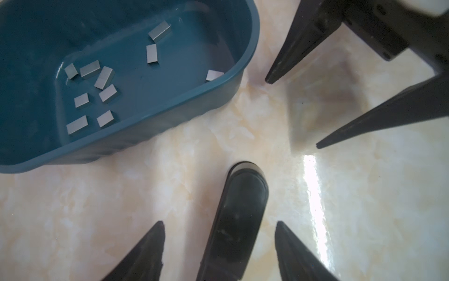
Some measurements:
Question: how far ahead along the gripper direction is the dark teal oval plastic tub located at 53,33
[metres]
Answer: 0.152m

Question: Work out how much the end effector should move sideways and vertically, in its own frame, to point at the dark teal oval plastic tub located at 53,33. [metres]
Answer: 0.186m left, 0.110m up

